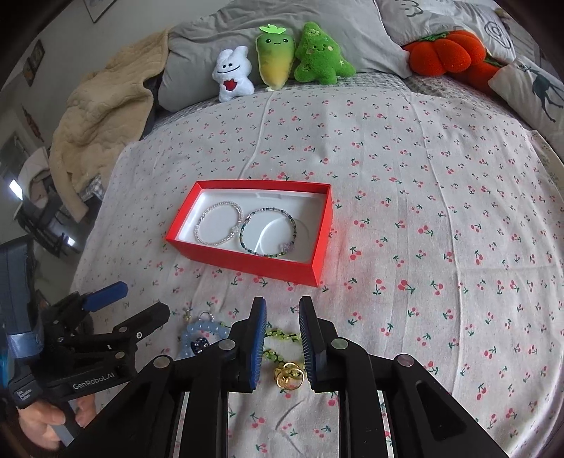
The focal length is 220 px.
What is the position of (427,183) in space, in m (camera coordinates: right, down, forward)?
(0.201, -0.090, 0.246)

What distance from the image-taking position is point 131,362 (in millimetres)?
95

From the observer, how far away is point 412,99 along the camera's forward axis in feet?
1.015

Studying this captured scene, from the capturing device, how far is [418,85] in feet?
1.370

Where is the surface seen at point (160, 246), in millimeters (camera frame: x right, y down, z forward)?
(-192, -3, 302)

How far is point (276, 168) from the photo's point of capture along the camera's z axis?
12.19 inches

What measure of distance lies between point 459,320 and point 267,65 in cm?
66.4

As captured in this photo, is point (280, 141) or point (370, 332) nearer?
point (370, 332)

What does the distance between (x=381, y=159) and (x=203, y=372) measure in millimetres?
335

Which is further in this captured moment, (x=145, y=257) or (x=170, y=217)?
(x=170, y=217)

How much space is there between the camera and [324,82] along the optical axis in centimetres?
45.0

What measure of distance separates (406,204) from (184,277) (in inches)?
11.71

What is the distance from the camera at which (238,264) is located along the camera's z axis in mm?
229

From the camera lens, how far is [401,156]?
28.1cm

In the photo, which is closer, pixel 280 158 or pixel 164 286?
pixel 164 286

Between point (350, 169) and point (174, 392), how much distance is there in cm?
30.7

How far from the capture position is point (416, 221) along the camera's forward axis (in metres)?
0.221

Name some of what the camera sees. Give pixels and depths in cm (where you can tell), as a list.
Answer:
- cherry-print sheet [405,197]: 23.6 cm
- beige blanket [102,112]
